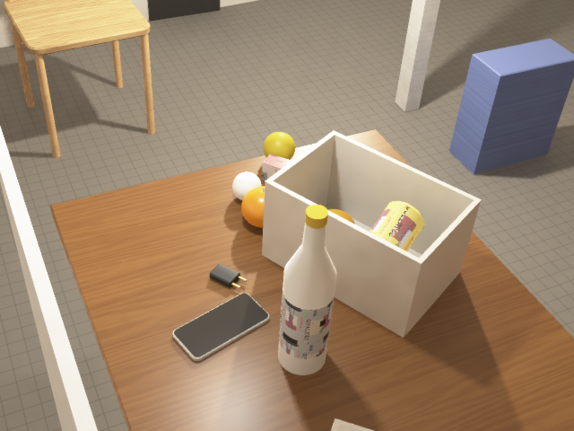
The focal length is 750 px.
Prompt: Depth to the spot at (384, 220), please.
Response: I'd say 1.23 m.

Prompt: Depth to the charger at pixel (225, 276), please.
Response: I'd say 1.30 m.

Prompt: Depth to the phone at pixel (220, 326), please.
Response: I'd say 1.22 m.

